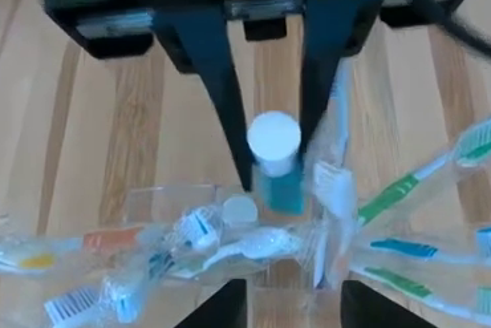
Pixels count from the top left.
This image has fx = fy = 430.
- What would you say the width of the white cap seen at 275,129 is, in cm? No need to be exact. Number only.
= 2
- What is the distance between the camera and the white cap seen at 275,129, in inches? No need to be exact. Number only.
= 7
